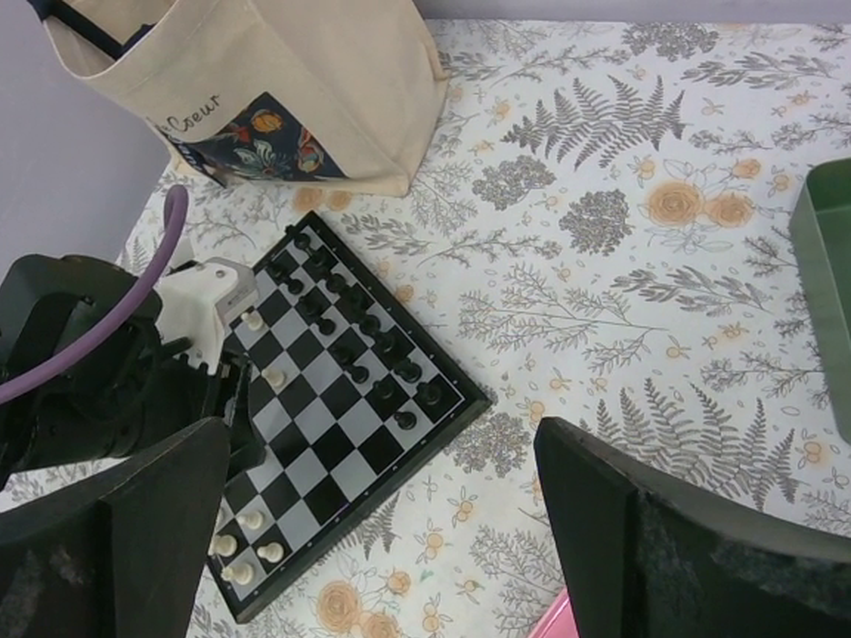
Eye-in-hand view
The forward offset of the green tray at 829,296 from the gripper's fingertips along the gripper's axis is 0.179 m.
The side-to-side move that centers the gripper on the green tray at 829,296 is 0.282 m to the right.
